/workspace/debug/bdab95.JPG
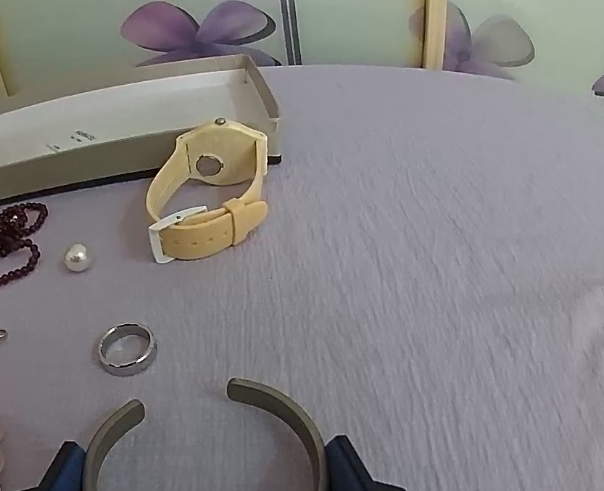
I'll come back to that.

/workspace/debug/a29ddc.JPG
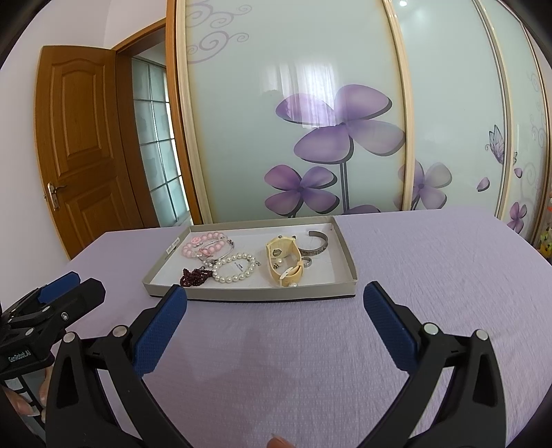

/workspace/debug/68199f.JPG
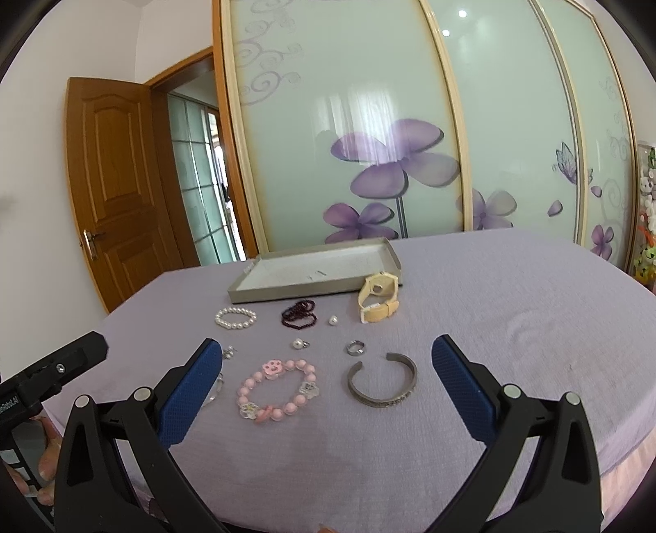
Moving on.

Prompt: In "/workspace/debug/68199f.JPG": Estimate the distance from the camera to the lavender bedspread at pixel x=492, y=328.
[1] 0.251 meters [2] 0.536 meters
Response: [1]

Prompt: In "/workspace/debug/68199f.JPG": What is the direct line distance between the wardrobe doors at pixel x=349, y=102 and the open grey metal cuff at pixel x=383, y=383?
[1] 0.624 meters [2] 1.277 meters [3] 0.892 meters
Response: [3]

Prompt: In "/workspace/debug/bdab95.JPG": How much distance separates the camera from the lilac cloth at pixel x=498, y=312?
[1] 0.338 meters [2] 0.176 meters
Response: [2]

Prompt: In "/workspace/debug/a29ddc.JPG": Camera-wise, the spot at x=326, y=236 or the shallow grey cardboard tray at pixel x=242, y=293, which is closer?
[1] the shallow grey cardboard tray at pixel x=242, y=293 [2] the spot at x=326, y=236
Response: [1]

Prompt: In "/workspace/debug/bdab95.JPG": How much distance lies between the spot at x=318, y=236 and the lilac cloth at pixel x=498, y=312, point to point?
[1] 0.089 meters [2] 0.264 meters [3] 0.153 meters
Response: [1]

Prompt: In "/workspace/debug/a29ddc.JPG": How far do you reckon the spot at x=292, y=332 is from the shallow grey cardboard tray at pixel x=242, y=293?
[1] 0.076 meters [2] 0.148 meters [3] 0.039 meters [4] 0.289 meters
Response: [1]

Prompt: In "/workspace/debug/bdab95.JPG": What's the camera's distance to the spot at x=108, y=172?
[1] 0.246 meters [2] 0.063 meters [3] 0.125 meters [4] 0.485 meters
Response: [1]

